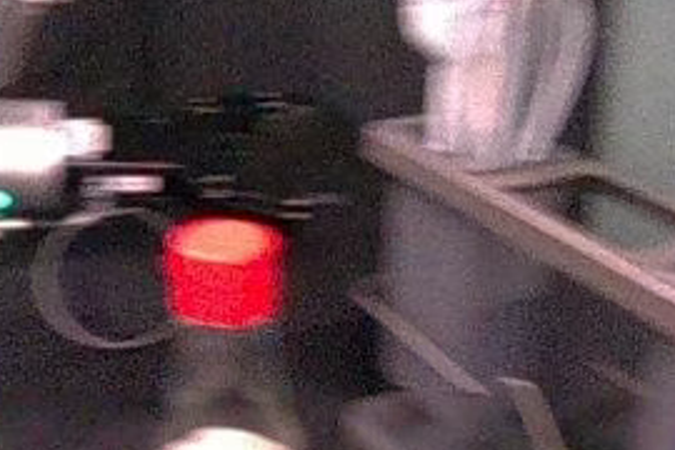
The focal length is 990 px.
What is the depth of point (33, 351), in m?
0.545
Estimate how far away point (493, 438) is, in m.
0.464
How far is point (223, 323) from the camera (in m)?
0.288
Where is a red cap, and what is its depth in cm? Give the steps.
Location: (223, 263)
Edge pixels: (166, 272), (281, 272)
Size in the image = 281 − 166 = 115 px
Actual size ≈ 3.4 cm
Depth = focal length × actual size ÷ size in the image = 990 × 3.4 ÷ 115 = 29.3 cm
